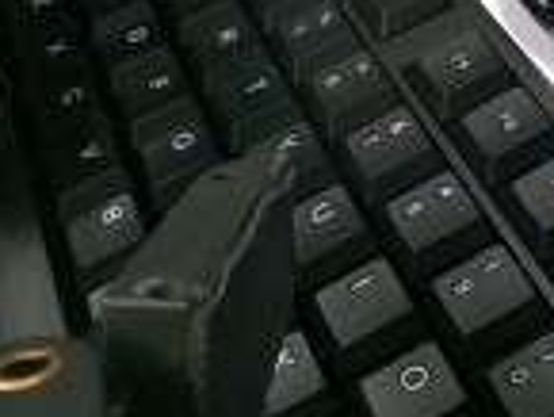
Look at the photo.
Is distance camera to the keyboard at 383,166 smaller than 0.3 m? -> yes
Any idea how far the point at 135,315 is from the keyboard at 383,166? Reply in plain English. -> Estimated: 0.096 m.
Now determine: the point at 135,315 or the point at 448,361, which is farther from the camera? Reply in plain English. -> The point at 448,361 is farther.
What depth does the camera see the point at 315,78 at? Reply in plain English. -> It's roughly 0.179 m from the lens.
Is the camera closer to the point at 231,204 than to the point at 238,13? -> yes
